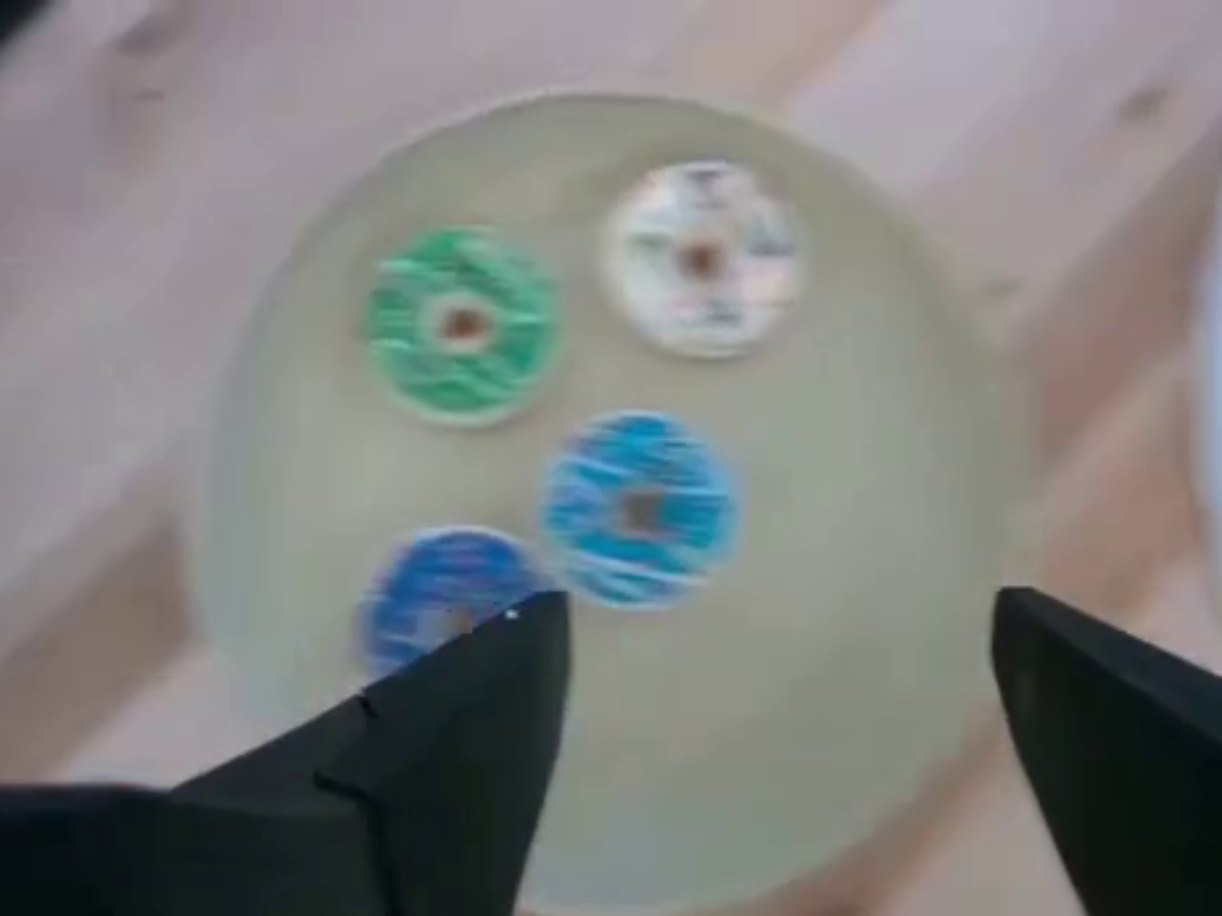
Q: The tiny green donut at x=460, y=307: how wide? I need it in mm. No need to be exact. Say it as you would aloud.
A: forty-five millimetres
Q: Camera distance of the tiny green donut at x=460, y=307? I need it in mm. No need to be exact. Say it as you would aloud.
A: two hundred seven millimetres
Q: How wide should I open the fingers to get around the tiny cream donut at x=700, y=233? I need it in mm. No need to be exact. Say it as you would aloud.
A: forty-nine millimetres
